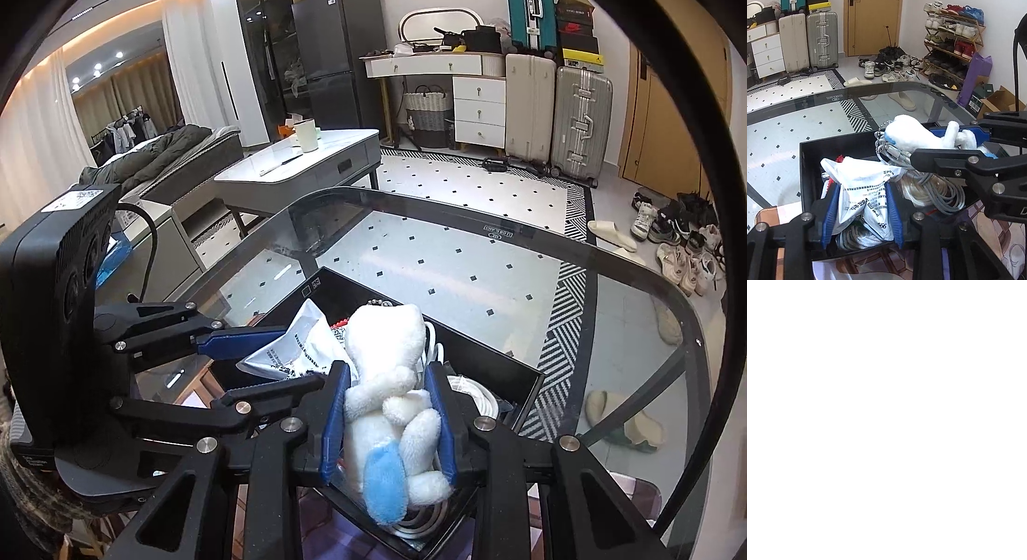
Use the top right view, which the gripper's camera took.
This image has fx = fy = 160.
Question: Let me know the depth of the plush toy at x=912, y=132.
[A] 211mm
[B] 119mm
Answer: B

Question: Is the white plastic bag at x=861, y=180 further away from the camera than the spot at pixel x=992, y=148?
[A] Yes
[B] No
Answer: B

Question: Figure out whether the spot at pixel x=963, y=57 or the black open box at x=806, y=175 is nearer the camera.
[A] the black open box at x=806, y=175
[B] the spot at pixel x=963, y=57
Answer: A

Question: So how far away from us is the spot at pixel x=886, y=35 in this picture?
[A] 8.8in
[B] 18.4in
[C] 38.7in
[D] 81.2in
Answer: D

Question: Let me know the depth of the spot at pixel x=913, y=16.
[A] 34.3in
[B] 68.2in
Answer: B

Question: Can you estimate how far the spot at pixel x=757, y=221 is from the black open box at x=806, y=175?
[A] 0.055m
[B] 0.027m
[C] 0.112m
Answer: C

